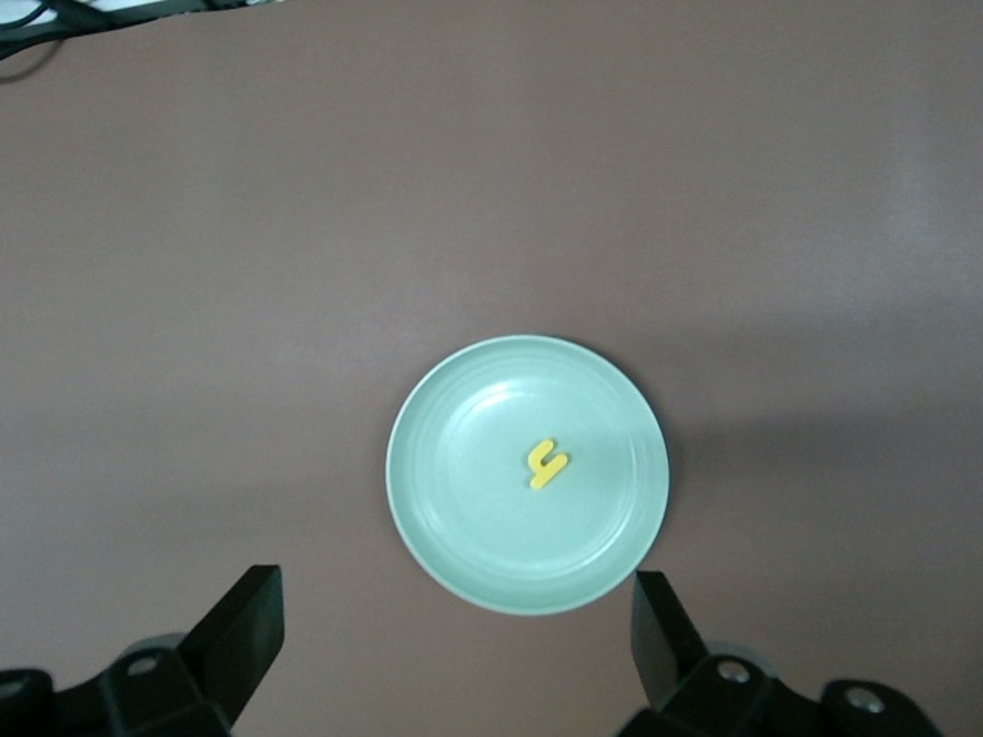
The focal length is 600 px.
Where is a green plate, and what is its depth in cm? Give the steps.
Location: (527, 473)
Endpoints: (384, 475), (668, 475)
Apparent size = 668 − 384 = 284 px
Physical size ≈ 20.1 cm
Distance from the camera = focal length × physical size / apparent size = 600 × 20.1 / 284 = 42.5 cm
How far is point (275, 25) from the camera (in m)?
0.447
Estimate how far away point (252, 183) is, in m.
0.456
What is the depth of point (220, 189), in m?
0.459
